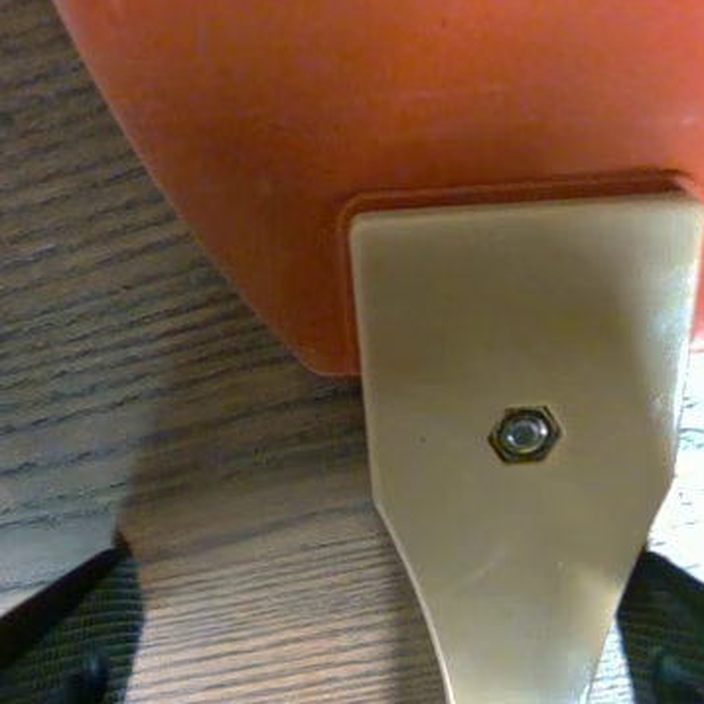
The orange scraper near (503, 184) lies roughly 6.1 cm from the fingertips.
